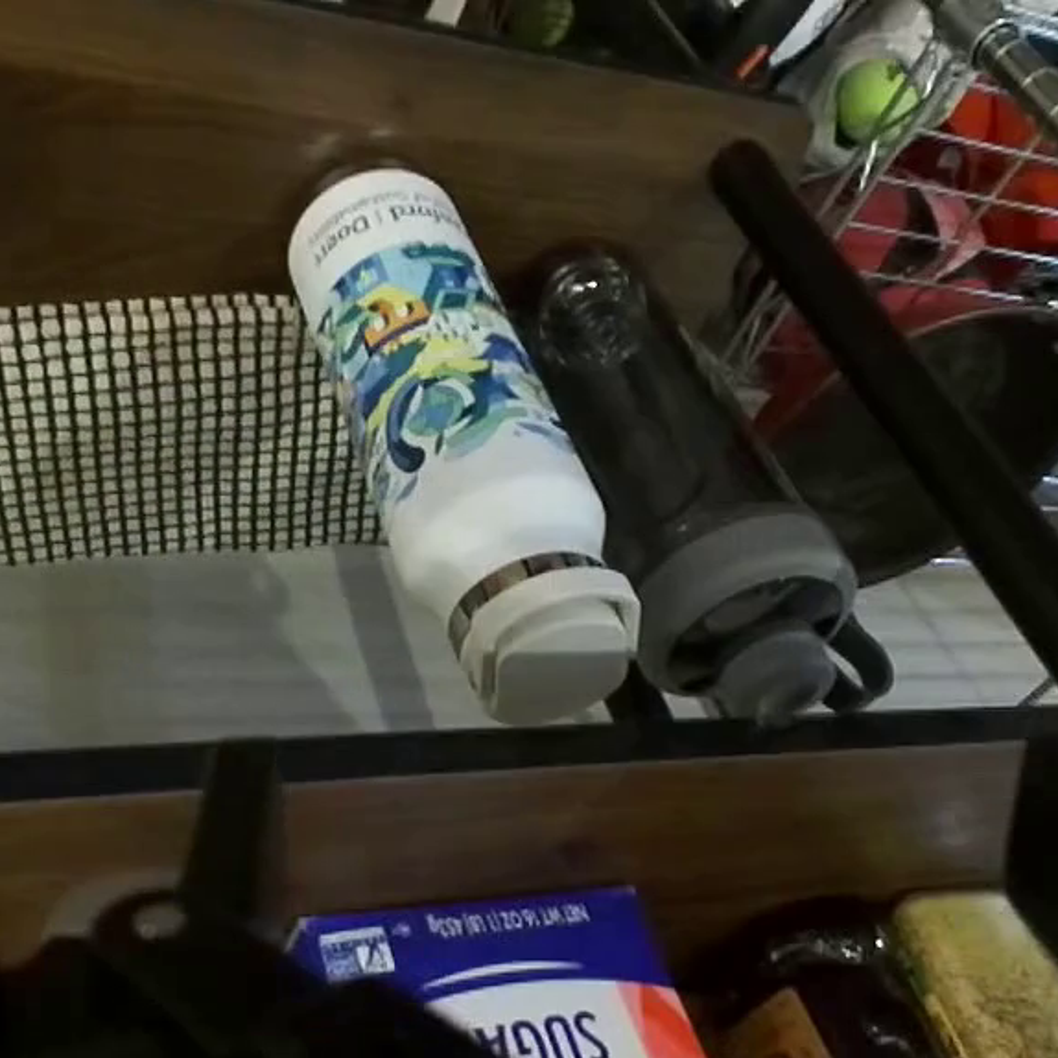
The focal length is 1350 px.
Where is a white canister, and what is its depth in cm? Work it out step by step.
Location: (480, 485)
Edges: (370, 488), (549, 401)
Span in the image = √((549 - 370)² + (488 - 401)²) = 199 px
Real span ≈ 7.0 cm
Distance = focal length · real span / span in the image = 1350 · 7.0 / 199 = 47.5 cm
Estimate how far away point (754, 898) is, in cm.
40.1
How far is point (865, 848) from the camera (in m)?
0.39
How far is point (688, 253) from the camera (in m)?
0.64
